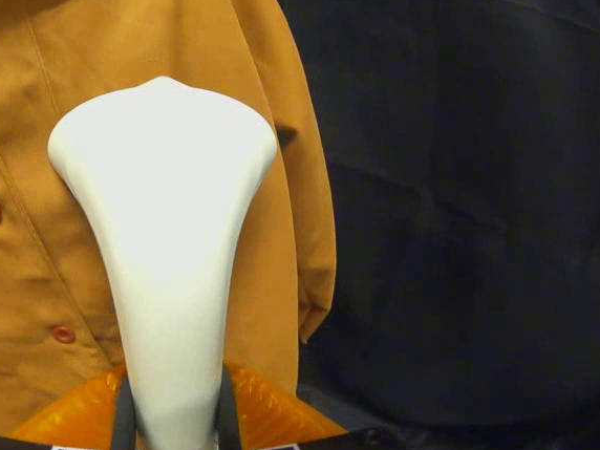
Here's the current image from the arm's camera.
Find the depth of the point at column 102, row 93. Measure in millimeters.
142mm
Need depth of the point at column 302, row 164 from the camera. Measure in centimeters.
26.0cm
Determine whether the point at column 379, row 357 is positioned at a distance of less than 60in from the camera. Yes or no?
yes
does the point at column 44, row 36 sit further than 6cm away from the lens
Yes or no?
yes
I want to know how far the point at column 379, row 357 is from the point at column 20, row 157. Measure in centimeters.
85.6cm
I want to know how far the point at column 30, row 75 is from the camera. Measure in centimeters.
11.3cm
